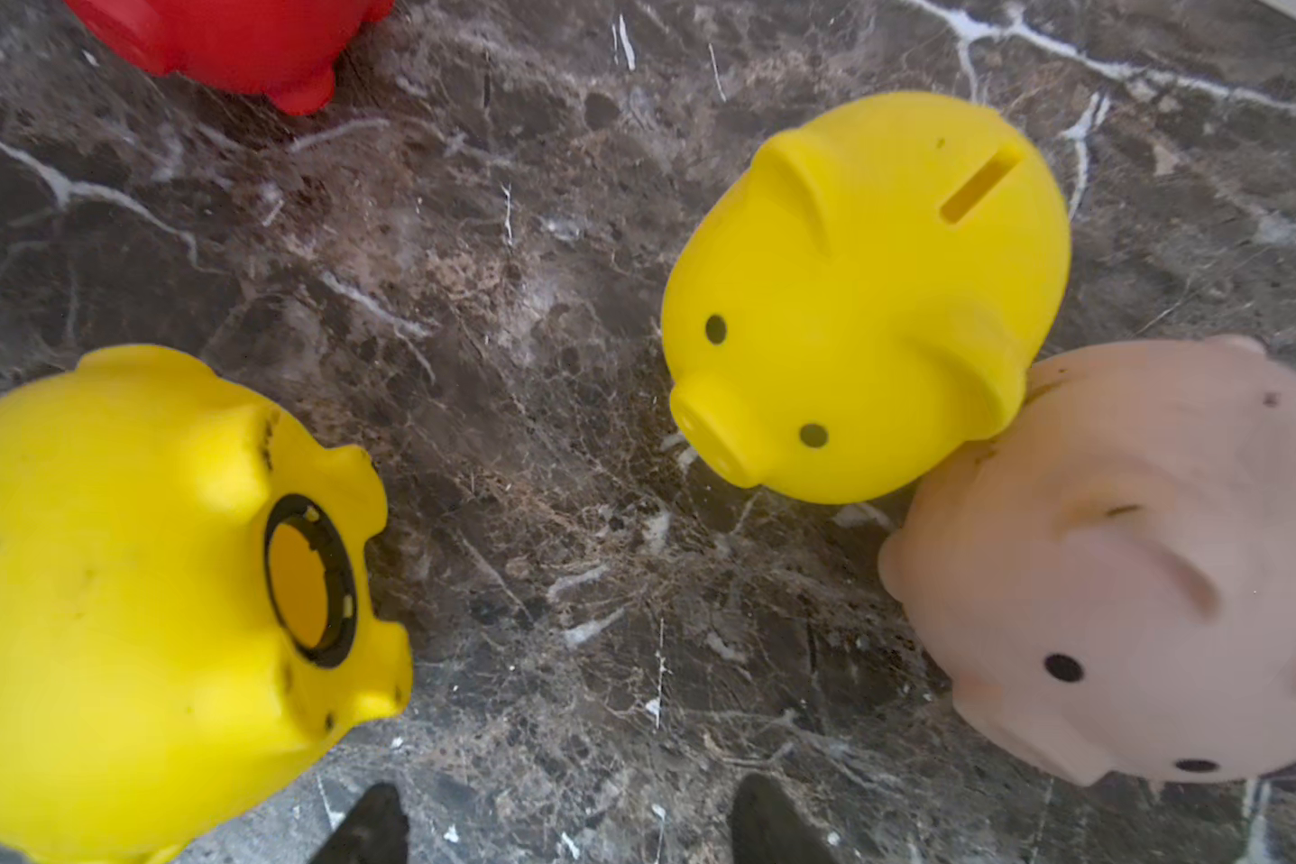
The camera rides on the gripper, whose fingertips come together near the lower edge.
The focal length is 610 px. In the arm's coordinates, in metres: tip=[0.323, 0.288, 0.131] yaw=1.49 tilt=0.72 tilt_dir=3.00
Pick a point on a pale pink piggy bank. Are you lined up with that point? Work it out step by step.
Pale pink piggy bank: pixel (1165, 573)
Going straight down, the gripper lands at: (551, 721)
Error right in the picture ≈ 0.132 m
Error up in the picture ≈ 0.039 m
Picture right, in the arm's axes = (cos(yaw), sin(yaw)) = (cos(1.49), sin(1.49)) = (0.081, 0.997)
Picture up, in the arm's axes = (-sin(yaw), cos(yaw)) = (-0.997, 0.081)
Move = error right × picture right + error up × picture up = 0.132 × (0.081, 0.997) + 0.039 × (-0.997, 0.081) = (-0.028, 0.135) m
New position = tip + move = (0.323, 0.288) + (-0.028, 0.135) = (0.295, 0.423) m
Length of the move = √((-0.028)² + 0.135²) = 0.138 m
Lined up (within 0.02 m)? 0.138 ≥ 0.02, so no
